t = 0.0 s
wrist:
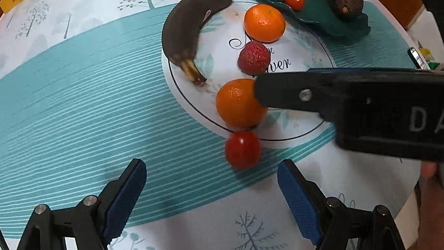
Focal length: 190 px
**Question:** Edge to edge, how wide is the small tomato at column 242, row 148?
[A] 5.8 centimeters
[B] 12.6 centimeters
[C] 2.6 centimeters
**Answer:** C

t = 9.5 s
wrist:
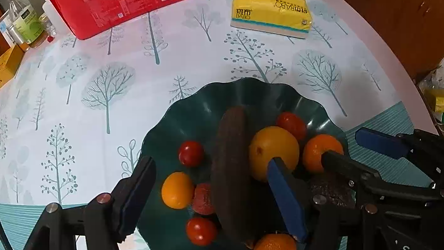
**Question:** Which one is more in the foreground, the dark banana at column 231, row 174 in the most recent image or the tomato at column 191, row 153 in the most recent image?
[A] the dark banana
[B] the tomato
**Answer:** A

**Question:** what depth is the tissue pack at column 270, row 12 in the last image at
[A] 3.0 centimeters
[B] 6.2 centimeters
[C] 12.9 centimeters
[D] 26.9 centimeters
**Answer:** D

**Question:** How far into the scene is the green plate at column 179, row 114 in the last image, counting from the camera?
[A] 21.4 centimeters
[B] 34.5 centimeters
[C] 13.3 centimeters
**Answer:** A

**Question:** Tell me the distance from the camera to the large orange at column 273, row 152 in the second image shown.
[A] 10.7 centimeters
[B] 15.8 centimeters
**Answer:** B

